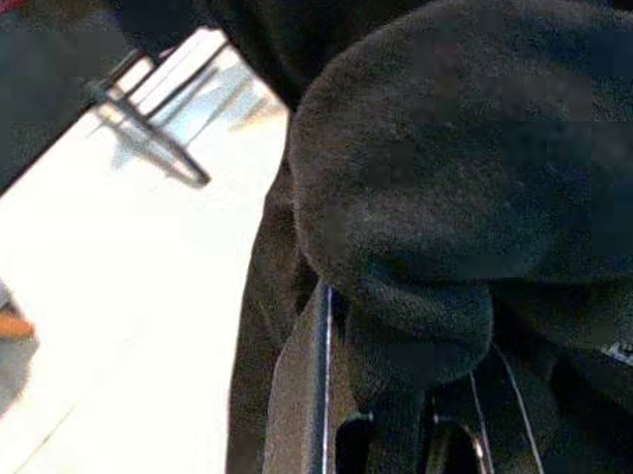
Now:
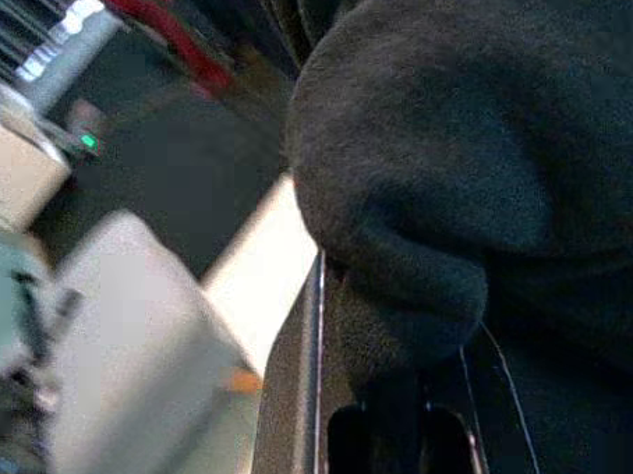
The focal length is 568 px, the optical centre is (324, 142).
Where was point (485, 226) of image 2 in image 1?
on the gripper
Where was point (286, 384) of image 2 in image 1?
on the gripper
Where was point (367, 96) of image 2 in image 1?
moved
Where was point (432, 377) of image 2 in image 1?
on the gripper
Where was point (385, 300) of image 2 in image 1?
on the gripper
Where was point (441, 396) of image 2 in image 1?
on the gripper
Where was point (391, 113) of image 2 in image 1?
moved
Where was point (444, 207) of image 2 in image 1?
on the gripper
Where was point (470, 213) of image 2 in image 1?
on the gripper
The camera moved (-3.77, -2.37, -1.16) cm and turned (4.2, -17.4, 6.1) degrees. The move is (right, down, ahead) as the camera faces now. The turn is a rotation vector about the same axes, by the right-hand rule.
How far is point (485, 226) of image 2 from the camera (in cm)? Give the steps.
Same point in image 1: it moves with the camera, so can't triangulate
Depth ≈ 6.2 cm
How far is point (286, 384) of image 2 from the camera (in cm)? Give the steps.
Same point in image 1: it moves with the camera, so can't triangulate
Depth ≈ 7.1 cm
